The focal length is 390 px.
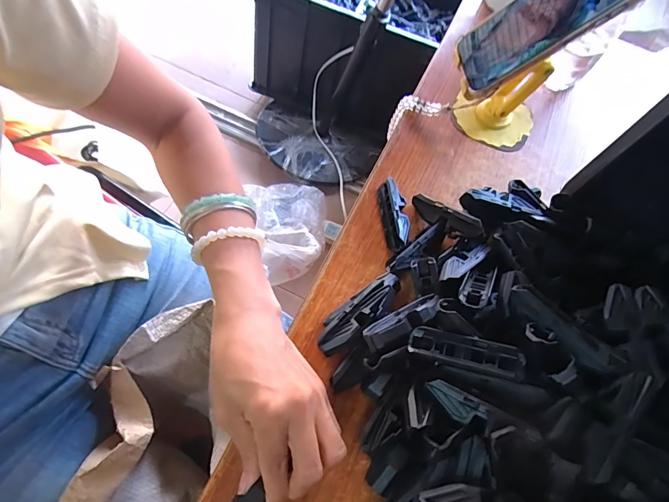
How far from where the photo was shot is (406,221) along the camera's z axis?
0.359 meters

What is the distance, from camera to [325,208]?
1018 mm

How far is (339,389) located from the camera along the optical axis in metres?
0.288

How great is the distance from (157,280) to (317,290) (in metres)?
0.208

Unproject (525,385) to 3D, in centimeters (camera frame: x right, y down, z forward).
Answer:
(12.3, 8.6, 25.0)

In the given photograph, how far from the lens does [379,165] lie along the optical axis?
1.304 ft

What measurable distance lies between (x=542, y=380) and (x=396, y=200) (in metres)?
0.189

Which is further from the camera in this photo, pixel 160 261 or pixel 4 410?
pixel 160 261

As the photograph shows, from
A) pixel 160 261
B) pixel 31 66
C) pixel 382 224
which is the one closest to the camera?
pixel 31 66

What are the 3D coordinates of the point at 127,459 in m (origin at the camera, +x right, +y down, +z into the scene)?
(-0.200, 0.201, 0.375)

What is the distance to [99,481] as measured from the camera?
1.182ft

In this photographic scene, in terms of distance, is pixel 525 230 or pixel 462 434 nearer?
pixel 462 434

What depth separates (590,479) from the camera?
0.756ft

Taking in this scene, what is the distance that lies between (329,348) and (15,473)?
0.311 meters

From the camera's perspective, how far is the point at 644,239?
354mm

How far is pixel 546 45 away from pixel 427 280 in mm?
233

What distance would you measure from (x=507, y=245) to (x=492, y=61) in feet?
0.602

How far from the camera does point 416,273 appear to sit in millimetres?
329

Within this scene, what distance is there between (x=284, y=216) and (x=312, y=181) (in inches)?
5.51

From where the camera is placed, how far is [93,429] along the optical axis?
1.289ft

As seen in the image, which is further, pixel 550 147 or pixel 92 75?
pixel 550 147

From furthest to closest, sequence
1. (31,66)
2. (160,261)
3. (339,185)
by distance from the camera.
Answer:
(339,185) → (160,261) → (31,66)

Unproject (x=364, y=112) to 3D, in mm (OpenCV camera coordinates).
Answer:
(81, -370, 1039)
